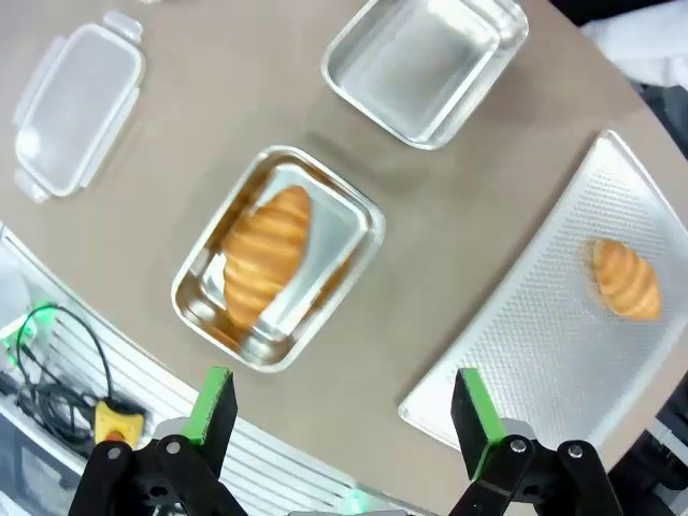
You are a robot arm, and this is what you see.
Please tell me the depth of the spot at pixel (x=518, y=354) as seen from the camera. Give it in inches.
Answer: The camera is 16.1 inches from the spot at pixel (x=518, y=354).
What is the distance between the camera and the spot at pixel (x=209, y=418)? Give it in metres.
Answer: It's 0.104 metres away.
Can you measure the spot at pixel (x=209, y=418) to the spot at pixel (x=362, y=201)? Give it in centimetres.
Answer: Just about 23.8 centimetres.
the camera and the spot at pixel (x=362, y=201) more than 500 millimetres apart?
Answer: No
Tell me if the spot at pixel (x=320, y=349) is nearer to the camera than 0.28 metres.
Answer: No
